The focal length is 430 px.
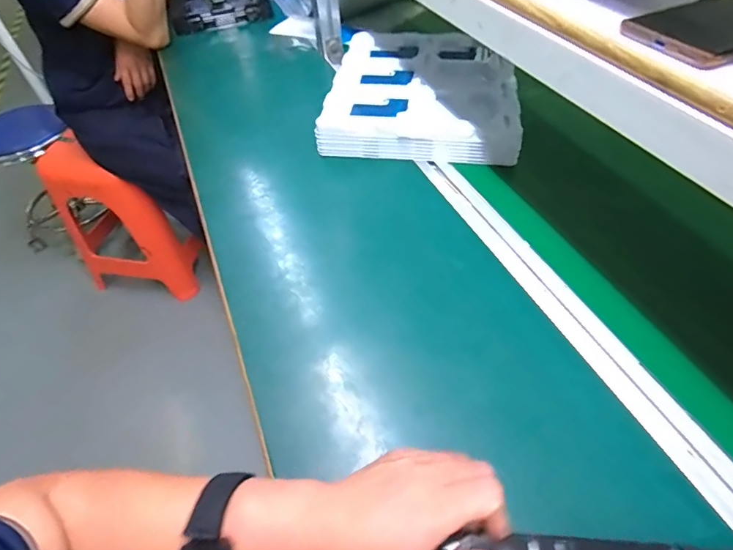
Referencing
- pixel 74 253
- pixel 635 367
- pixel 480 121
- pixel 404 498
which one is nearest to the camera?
pixel 404 498

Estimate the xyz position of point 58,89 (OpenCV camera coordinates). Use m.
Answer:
(-0.689, -0.416, 0.967)

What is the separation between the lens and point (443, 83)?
652 millimetres

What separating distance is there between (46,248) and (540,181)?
5.247 feet

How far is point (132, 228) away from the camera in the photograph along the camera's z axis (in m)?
1.167

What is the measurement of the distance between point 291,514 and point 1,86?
108.68 inches

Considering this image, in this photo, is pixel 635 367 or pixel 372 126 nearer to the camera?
pixel 635 367

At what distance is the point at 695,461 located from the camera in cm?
33.5

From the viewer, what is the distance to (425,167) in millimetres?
598

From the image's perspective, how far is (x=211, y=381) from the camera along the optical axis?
1495mm

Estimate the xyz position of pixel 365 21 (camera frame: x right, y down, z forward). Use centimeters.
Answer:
(-0.2, -56.2, 94.7)

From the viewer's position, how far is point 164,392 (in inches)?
60.70

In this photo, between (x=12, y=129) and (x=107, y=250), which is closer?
(x=12, y=129)

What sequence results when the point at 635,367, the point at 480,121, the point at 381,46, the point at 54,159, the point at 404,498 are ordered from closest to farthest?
the point at 404,498 < the point at 635,367 < the point at 480,121 < the point at 381,46 < the point at 54,159

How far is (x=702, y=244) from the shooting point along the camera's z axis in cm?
47.4

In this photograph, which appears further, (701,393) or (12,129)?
(12,129)

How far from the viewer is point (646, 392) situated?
0.385 meters

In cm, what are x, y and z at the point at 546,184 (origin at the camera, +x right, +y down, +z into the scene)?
(24.5, -12.3, 58.2)

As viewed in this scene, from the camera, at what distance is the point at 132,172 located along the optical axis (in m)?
1.045

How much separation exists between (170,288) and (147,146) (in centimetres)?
45.8

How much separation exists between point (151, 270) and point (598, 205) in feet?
3.893

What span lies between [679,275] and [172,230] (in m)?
1.166

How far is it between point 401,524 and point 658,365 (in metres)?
0.379
